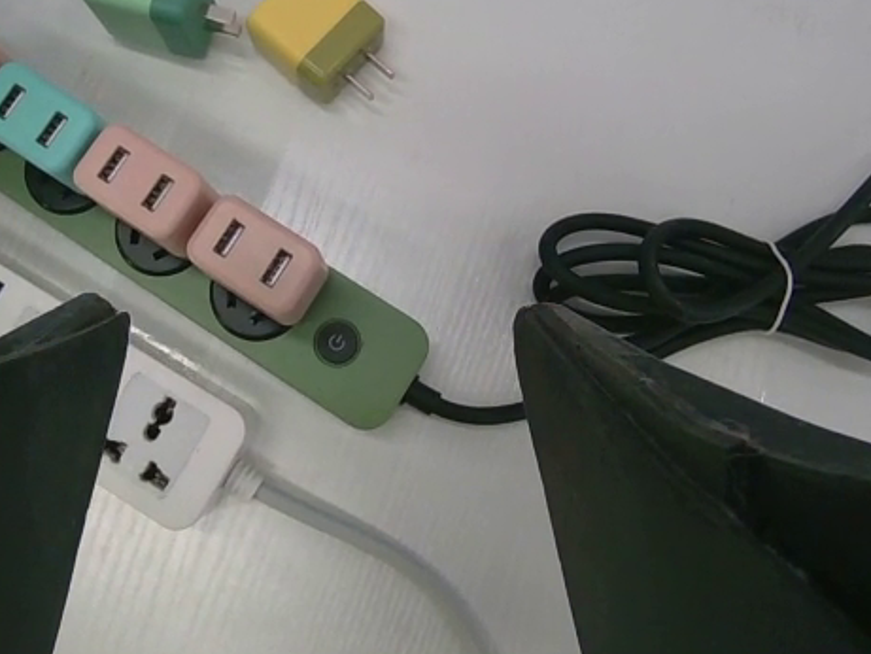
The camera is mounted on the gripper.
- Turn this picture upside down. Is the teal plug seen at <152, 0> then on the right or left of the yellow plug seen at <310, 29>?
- Right.
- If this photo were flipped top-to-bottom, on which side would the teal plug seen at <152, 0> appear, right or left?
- Left.
